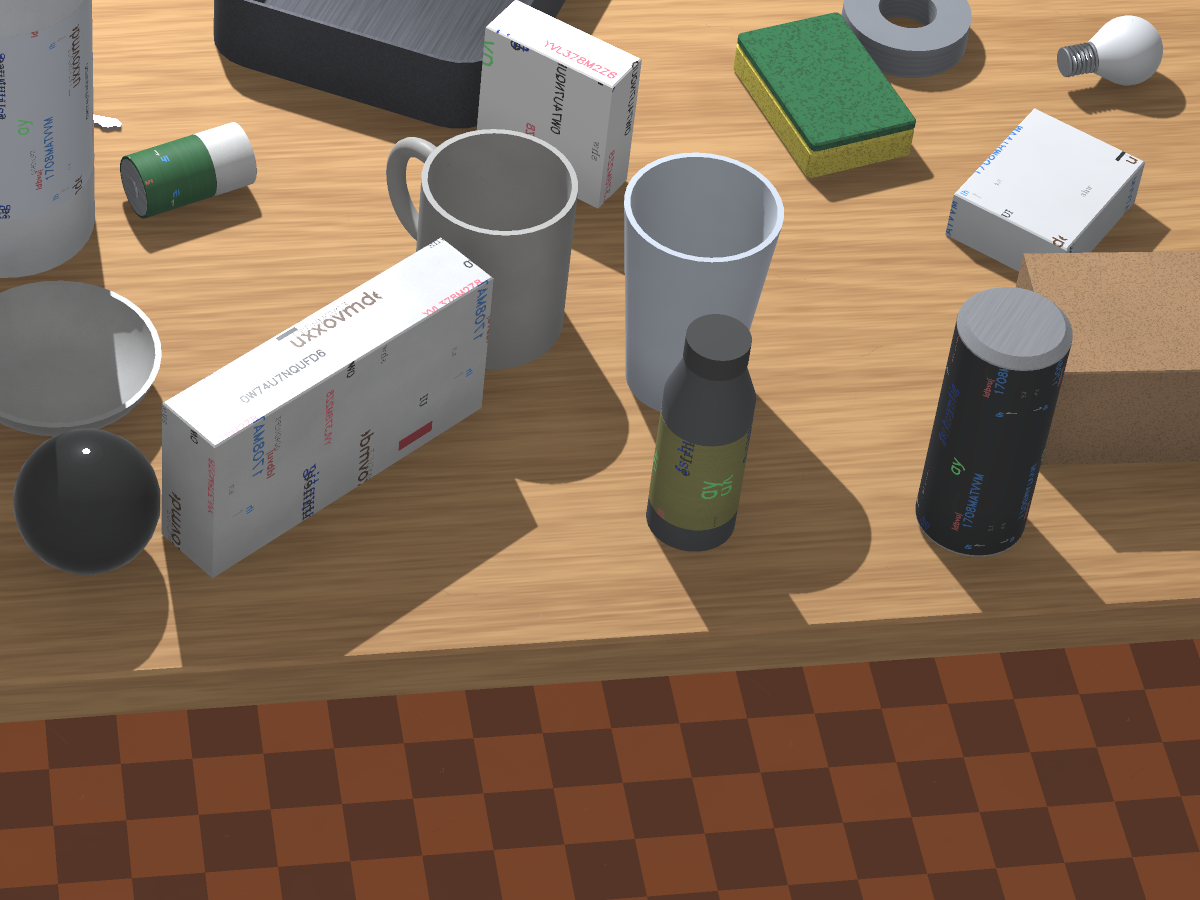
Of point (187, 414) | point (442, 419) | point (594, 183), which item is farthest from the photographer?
point (594, 183)

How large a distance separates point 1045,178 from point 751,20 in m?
0.208

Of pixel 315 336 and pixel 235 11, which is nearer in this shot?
pixel 315 336

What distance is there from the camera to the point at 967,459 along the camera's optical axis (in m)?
1.697

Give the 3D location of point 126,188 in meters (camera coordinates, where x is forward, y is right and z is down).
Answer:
(1.857, -0.239, -0.132)

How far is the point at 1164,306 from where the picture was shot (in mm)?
1783

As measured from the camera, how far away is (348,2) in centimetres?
198.2

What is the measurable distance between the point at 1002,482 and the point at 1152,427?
114 millimetres

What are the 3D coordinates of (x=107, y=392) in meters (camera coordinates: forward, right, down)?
(1.764, -0.236, -0.028)

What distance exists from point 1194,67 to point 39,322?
65.6cm

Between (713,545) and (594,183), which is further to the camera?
(594,183)

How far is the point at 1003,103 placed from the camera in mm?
1977

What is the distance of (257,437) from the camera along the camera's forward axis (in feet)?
5.417

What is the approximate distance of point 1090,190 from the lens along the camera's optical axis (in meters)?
1.889

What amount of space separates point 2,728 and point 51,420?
736 millimetres

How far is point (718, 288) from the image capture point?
1.719m

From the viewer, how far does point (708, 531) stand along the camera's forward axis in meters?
1.723
